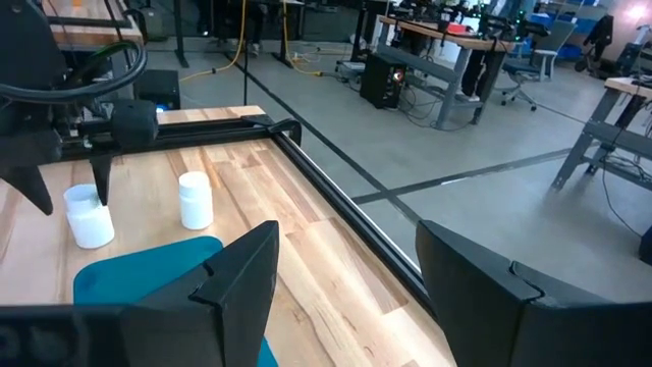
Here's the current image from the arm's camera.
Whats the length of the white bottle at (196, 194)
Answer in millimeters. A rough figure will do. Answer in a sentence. It's about 78 millimeters long.
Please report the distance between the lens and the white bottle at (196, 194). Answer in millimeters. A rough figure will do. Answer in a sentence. It's 414 millimeters away.
